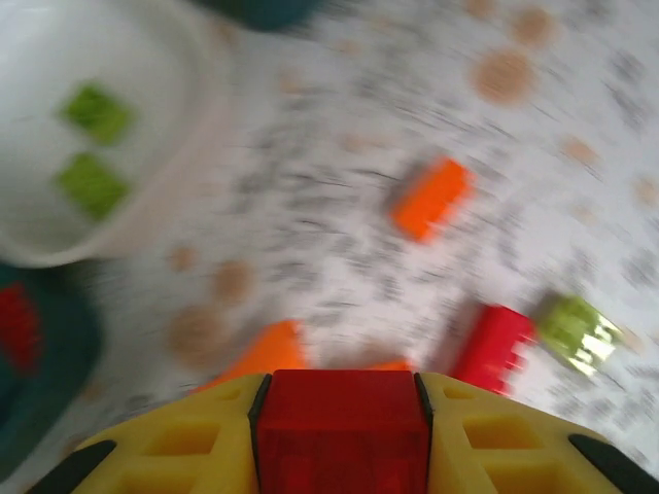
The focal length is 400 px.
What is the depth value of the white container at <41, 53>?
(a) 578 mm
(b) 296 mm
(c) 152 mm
(b)
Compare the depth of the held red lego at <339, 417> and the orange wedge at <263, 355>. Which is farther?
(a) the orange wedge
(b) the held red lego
(a)
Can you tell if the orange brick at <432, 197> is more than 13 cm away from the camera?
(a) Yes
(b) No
(a)
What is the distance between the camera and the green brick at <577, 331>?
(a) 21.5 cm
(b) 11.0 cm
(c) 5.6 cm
(a)
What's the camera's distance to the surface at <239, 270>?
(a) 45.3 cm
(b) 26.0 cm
(b)
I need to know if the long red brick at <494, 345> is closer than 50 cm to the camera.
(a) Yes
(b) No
(a)
